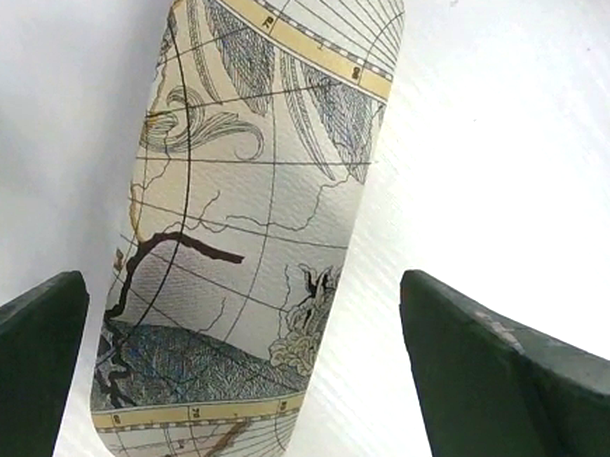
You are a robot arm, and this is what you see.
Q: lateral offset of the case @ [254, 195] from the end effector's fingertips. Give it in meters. 0.004 m to the right
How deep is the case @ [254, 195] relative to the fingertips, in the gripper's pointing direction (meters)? 0.007 m
